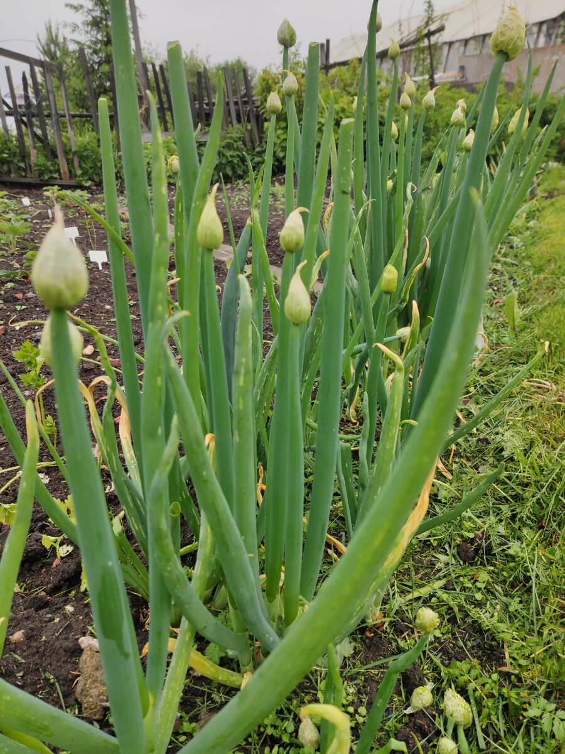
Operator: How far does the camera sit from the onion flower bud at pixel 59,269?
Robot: 305 mm
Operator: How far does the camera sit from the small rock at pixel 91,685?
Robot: 573 mm
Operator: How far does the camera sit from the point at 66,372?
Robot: 331 mm
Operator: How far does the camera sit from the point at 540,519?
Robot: 796 mm
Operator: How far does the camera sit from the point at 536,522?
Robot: 793 mm
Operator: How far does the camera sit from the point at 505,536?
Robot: 780 mm
